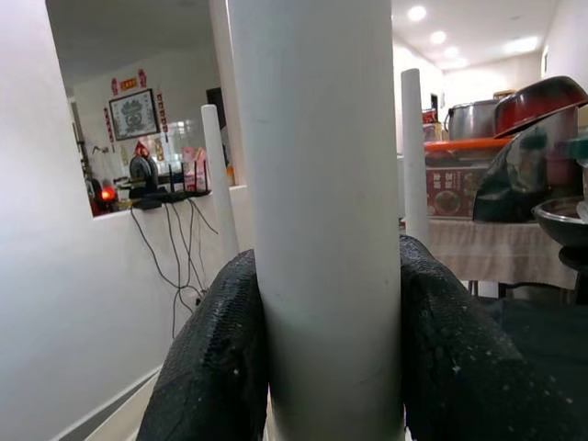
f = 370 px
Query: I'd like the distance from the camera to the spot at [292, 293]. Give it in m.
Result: 0.067 m.
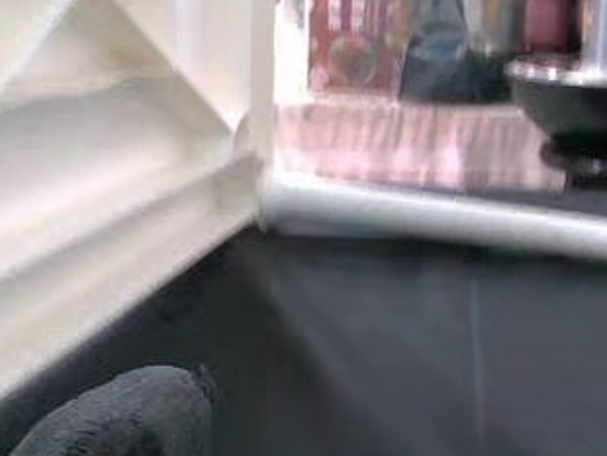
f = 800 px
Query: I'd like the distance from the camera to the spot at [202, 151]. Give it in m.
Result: 0.496 m.
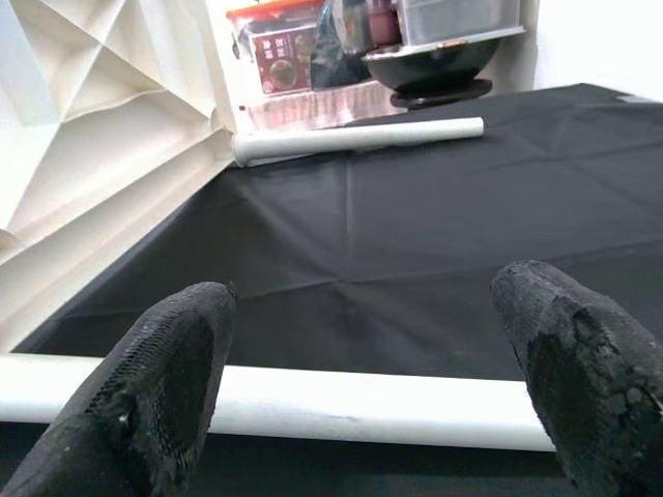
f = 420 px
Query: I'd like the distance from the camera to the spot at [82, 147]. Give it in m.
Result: 0.318 m.
